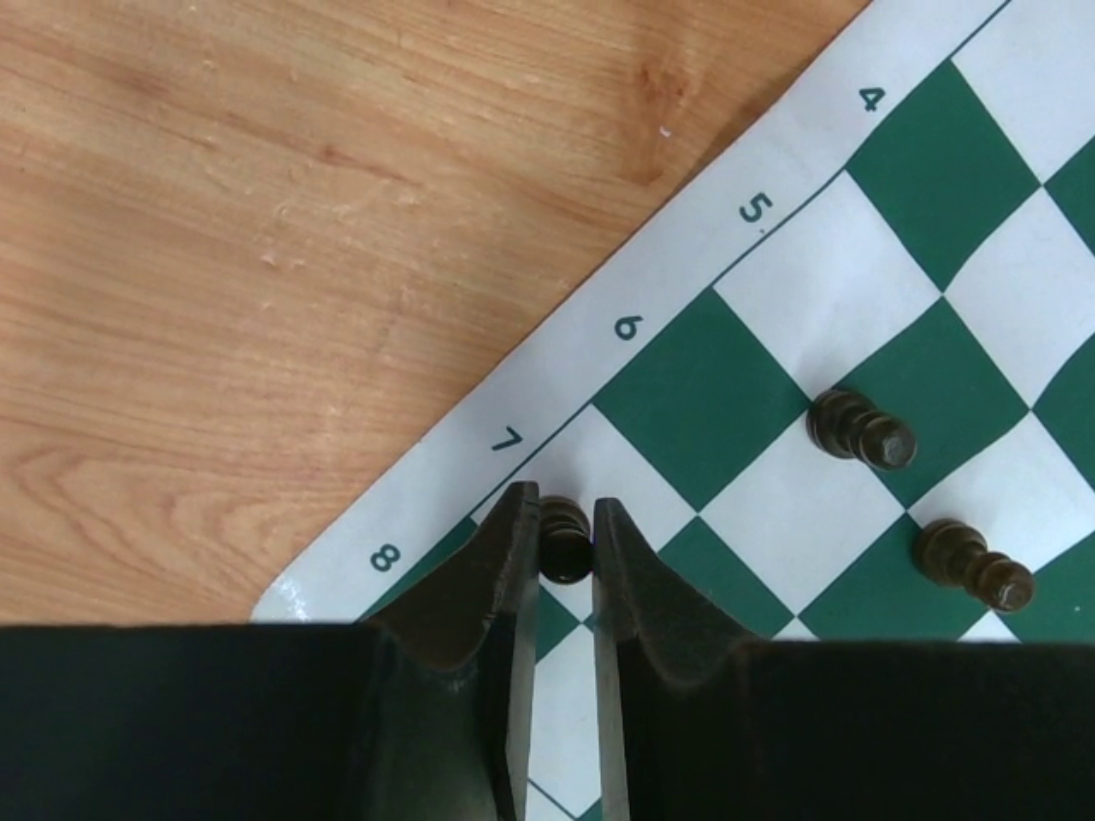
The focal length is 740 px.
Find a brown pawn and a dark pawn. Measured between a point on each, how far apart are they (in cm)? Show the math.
Brown pawn: pixel (957, 560), depth ~ 16.8 cm
Dark pawn: pixel (856, 431), depth ~ 15.5 cm
Gap in the image plane ~ 4.1 cm
Depth gap = 16.8 - 15.5 = 1.3 cm
Total distance = sqrt(gap in the image plane**2 + depth gap**2) = sqrt(4.1**2 + 1.3**2) = 4.3 cm
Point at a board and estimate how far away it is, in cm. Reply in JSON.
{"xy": [970, 243], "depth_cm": 16.8}
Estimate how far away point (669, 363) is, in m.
0.165
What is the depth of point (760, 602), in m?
0.177
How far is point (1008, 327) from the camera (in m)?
0.173
